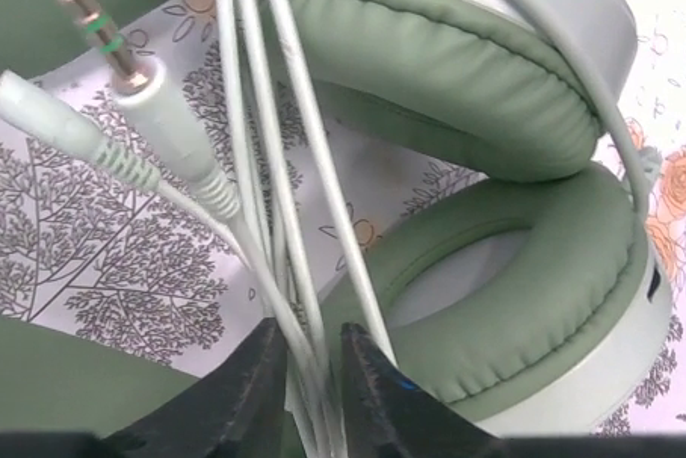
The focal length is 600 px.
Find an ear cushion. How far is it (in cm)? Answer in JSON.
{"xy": [428, 71], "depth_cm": 12.1}
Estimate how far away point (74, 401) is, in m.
0.17
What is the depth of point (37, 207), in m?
0.18
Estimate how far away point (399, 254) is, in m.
0.18
